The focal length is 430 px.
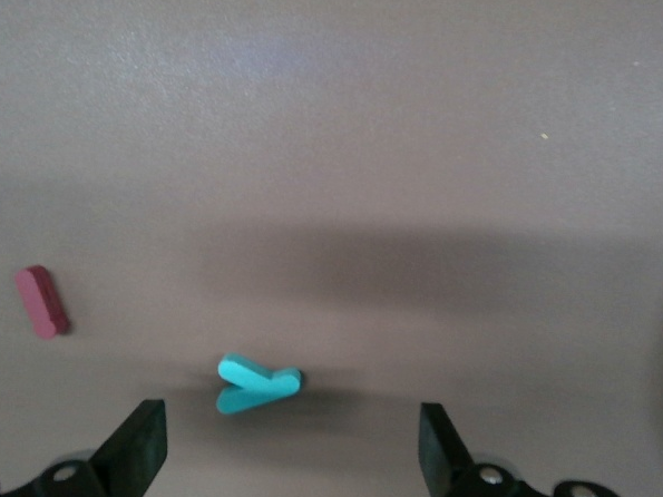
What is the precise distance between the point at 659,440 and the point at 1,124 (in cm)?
29.6

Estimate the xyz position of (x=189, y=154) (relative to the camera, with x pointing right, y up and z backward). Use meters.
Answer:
(-0.053, 0.035, -0.160)

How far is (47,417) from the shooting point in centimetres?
17.8

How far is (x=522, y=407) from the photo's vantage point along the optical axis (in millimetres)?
183

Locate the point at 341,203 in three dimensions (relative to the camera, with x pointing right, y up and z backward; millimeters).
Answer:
(4, 17, -165)

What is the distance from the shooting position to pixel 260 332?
174 millimetres

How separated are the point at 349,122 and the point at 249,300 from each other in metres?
0.08

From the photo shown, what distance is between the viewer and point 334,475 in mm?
187

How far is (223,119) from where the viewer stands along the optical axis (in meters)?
0.16

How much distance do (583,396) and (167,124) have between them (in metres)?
0.20

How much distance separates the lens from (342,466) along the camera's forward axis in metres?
0.19

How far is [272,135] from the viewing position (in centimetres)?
16.0

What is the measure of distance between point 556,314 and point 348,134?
11.1 cm

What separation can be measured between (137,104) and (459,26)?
0.12m

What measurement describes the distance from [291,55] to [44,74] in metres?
0.09

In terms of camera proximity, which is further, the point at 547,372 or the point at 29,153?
the point at 547,372

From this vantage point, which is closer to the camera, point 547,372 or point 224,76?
point 224,76

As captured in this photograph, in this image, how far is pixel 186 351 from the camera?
0.17 m

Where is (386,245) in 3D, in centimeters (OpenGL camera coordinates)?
(2.1, 0.1, -16.8)

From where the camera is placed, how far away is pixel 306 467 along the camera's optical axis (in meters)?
0.19
